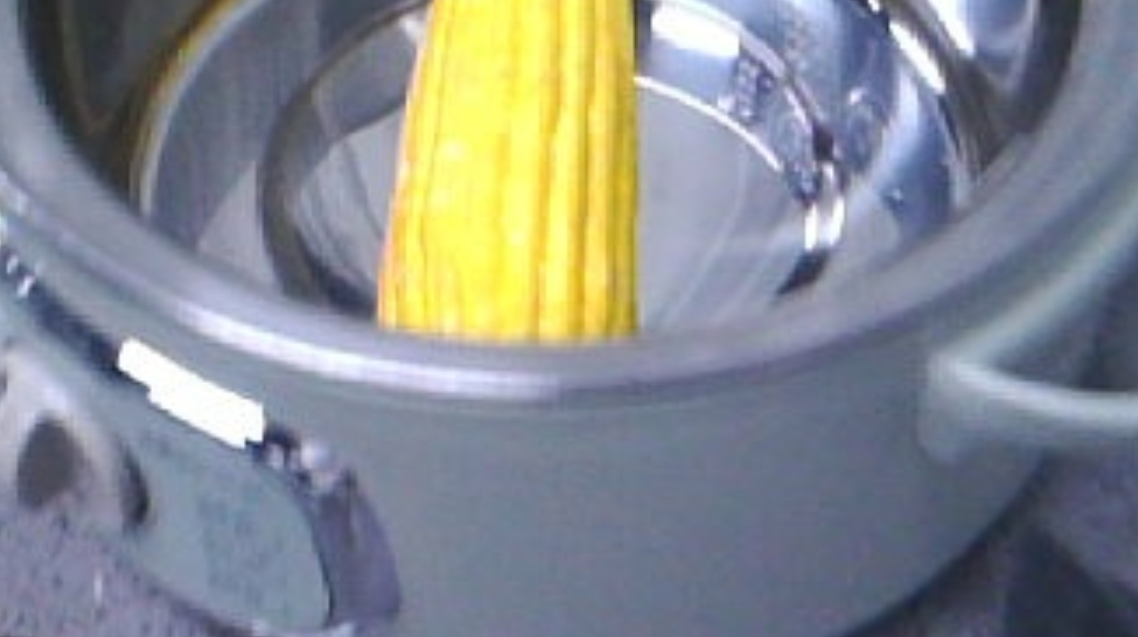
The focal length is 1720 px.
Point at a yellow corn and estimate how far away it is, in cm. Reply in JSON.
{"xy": [509, 246], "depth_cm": 32.3}
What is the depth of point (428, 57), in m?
0.363
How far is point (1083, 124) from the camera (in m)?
0.286
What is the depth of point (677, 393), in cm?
25.5
